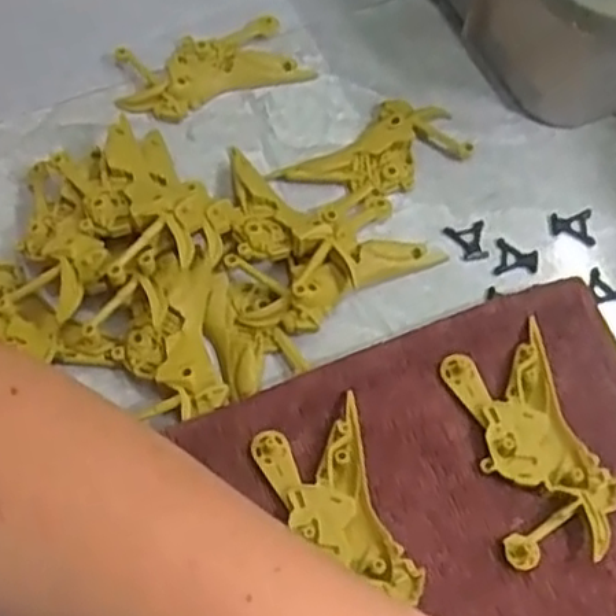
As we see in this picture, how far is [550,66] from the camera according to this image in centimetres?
45.1

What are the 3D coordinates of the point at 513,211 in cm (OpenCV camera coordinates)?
(10.6, -4.9, 46.4)

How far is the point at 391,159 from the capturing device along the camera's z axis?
46.4 centimetres

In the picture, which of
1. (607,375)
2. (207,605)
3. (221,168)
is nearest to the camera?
(207,605)

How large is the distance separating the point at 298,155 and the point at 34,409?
0.239 meters

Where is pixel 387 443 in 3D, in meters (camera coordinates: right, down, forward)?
(0.035, 0.060, 0.391)

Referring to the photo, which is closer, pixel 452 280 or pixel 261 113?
pixel 452 280

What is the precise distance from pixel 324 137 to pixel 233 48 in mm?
75

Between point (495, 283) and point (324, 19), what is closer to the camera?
point (495, 283)

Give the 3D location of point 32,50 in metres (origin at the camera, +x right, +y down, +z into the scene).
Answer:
(-0.154, -0.144, 0.491)

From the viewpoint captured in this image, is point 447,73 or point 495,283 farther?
point 447,73

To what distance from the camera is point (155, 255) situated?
1.302ft

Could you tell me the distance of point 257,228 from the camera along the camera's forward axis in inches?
16.79

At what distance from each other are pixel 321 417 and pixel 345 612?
0.136m

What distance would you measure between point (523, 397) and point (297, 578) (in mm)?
170

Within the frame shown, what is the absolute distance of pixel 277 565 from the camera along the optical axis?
10.58 inches

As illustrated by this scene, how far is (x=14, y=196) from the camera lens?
1.482 feet

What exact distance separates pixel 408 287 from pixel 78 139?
7.79 inches

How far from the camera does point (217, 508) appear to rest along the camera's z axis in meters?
0.281

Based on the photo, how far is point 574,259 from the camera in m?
0.449

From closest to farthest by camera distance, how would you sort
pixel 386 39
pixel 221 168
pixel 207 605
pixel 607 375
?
pixel 207 605, pixel 607 375, pixel 221 168, pixel 386 39

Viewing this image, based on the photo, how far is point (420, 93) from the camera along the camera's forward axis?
48.7 centimetres
